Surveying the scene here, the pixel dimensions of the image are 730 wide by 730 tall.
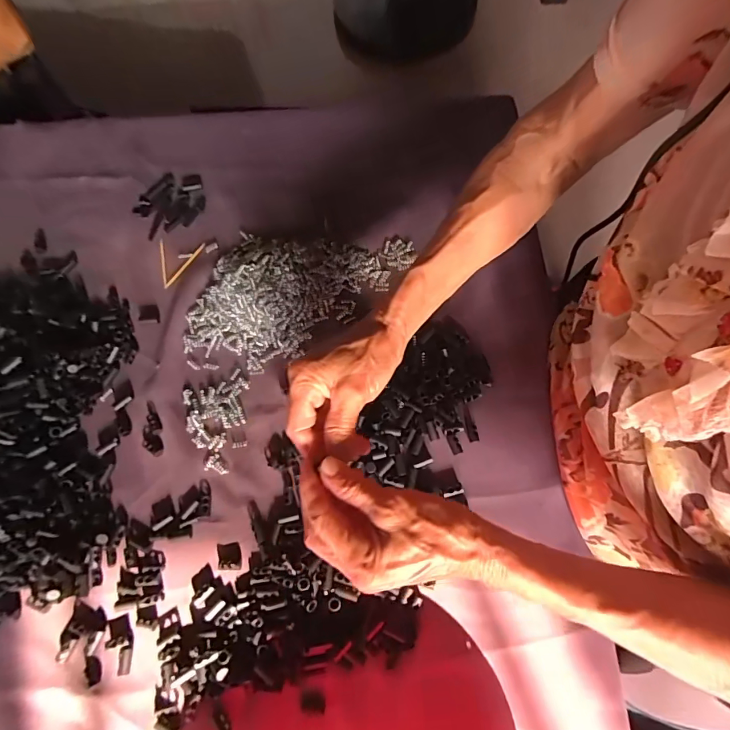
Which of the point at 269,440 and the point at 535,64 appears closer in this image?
the point at 269,440

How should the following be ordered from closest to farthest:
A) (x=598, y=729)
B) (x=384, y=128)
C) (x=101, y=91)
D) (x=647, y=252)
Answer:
(x=647, y=252) < (x=598, y=729) < (x=384, y=128) < (x=101, y=91)

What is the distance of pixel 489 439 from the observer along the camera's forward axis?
373 millimetres

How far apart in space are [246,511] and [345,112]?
45.3 cm

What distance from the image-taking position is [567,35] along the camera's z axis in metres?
1.869

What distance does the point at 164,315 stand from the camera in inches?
16.63

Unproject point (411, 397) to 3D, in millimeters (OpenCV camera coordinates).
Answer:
(42, 29, 382)

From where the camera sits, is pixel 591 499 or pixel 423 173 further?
pixel 423 173

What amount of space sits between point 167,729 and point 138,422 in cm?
23.7

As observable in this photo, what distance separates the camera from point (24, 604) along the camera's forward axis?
339 millimetres

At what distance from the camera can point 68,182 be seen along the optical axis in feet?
1.557

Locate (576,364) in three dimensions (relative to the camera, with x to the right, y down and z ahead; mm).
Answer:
(166, 0, 331)

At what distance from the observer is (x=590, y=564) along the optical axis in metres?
0.273

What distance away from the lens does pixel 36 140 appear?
1.590 feet

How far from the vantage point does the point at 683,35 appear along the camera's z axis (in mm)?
210

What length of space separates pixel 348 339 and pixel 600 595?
279 millimetres

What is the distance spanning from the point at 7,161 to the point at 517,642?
2.316ft

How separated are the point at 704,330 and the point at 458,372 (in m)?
0.200

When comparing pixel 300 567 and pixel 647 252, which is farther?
pixel 300 567

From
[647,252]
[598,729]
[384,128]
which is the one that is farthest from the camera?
[384,128]

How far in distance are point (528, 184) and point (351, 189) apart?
21.3 cm

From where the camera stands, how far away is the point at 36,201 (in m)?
0.468

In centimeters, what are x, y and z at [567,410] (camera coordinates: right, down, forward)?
(17.1, 3.9, 35.8)
